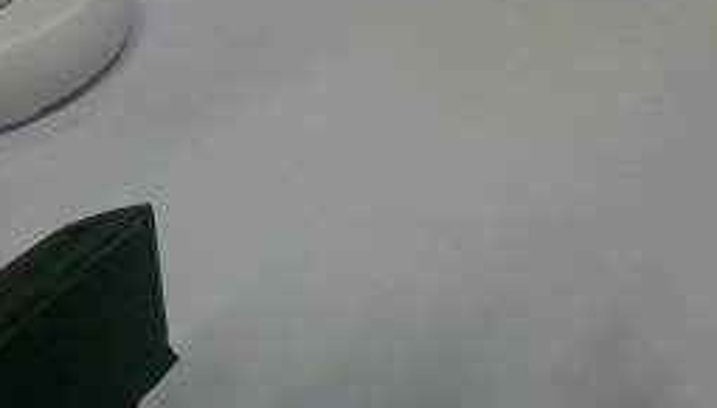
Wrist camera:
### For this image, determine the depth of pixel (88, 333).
about 7 cm

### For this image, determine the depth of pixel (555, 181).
about 19 cm

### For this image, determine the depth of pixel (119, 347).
about 8 cm

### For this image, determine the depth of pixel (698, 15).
about 26 cm

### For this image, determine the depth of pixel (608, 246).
about 18 cm

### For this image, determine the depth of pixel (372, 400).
about 15 cm

